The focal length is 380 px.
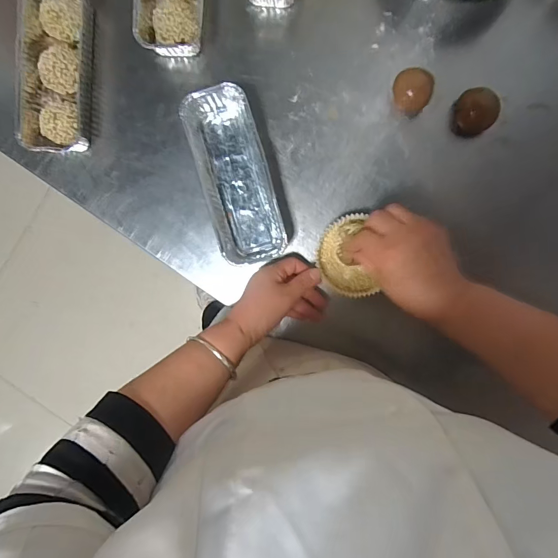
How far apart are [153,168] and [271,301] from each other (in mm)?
236

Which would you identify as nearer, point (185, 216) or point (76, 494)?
point (76, 494)

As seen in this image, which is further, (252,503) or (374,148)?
(374,148)

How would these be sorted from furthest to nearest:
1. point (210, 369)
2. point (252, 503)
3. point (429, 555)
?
point (210, 369) → point (252, 503) → point (429, 555)

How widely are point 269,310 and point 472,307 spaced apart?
198 mm

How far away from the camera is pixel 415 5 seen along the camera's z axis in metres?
0.458

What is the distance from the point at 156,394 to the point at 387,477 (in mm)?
216

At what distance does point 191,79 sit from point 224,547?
486 millimetres

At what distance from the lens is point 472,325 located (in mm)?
348

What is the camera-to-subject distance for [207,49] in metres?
0.478

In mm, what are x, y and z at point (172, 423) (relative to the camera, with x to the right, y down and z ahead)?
(-93, 126, 331)

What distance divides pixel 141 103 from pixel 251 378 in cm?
36.4

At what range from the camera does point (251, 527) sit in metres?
0.178

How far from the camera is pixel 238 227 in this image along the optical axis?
48.6 centimetres

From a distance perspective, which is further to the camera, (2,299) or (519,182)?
(2,299)

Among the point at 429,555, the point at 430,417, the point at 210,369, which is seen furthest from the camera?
the point at 210,369

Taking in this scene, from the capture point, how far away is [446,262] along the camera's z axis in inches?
14.09

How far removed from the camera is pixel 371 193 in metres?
0.481

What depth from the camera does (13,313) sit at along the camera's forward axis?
1354mm

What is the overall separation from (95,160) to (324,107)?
29.9cm

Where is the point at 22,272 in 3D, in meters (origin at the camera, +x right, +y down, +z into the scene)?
(-0.958, -0.024, 1.420)

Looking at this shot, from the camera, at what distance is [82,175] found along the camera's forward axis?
48.8cm

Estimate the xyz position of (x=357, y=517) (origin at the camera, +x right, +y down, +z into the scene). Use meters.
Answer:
(0.037, 0.112, 0.178)
